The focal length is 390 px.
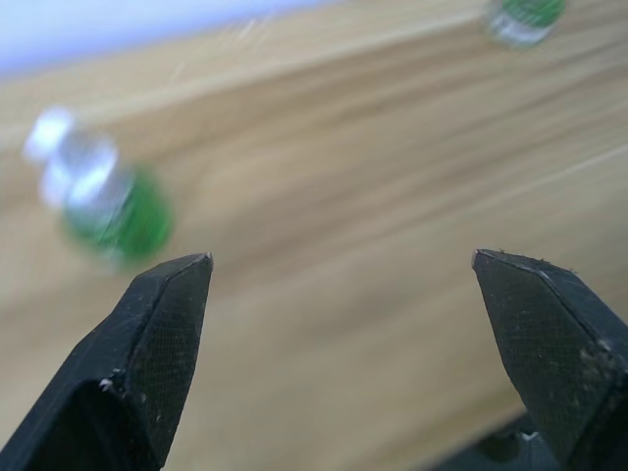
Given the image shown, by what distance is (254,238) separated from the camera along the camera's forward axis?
201mm

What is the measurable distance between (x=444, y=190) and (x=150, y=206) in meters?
0.15

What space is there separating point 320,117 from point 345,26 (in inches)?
3.55

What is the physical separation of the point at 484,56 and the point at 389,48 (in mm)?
68

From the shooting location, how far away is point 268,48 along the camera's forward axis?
26.7cm

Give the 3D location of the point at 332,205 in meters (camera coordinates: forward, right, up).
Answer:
(0.212, 0.009, 0.016)

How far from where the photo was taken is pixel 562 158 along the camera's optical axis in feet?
0.77

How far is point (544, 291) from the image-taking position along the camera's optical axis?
74 millimetres

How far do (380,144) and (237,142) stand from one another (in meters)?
0.09

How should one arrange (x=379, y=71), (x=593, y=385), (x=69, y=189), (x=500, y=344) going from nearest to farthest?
(x=593, y=385), (x=500, y=344), (x=69, y=189), (x=379, y=71)

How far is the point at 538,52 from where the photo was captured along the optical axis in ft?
0.90

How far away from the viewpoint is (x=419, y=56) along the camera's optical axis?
26.8 cm

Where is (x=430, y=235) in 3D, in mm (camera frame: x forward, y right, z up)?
(205, 61, 0)

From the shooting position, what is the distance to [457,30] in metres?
0.28

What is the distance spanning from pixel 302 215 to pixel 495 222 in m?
0.10

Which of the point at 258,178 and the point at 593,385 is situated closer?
the point at 593,385

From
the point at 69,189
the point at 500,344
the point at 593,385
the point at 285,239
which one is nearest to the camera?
the point at 593,385

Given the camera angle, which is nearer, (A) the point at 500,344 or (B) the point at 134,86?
(A) the point at 500,344

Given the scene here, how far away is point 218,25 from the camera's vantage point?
260 mm

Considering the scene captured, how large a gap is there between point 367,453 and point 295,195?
129mm

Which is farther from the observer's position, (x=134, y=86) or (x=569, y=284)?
(x=134, y=86)

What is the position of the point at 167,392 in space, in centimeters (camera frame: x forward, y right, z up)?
(7.0, -2.7, -2.9)

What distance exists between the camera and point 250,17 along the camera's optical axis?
266mm
